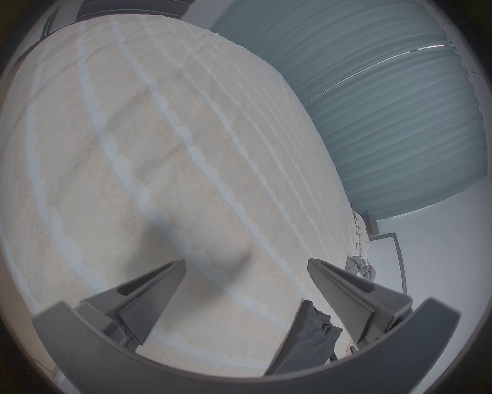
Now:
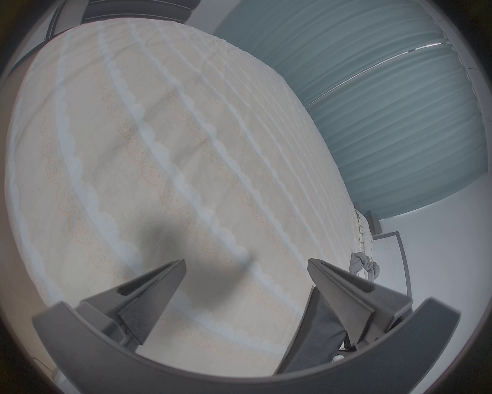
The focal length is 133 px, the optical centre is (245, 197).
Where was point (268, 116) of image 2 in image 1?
[260, 114]
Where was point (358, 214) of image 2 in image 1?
[355, 214]
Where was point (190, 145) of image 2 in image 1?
[158, 155]
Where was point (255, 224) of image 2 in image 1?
[235, 243]
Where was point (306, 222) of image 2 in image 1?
[298, 232]
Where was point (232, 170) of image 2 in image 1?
[209, 181]
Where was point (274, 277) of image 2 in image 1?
[257, 298]
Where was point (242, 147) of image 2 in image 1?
[224, 151]
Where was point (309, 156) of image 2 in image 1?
[305, 157]
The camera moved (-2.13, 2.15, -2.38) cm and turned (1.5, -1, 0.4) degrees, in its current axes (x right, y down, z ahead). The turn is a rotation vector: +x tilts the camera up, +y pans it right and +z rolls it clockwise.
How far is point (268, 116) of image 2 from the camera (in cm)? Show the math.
In image 1: (260, 114)
Lens distortion: too large to triangulate
Estimated depth ≈ 31.1 cm
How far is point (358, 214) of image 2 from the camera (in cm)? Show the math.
In image 1: (355, 214)
Lens distortion: too large to triangulate
Estimated depth ≈ 114.9 cm
